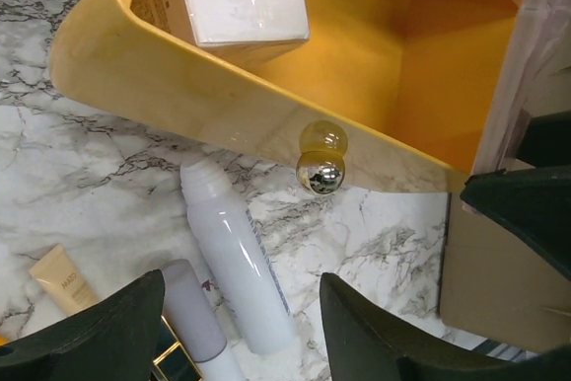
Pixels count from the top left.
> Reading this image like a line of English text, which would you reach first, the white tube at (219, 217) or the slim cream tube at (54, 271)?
The slim cream tube
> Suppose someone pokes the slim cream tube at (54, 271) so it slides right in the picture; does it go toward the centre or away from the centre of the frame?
Toward the centre
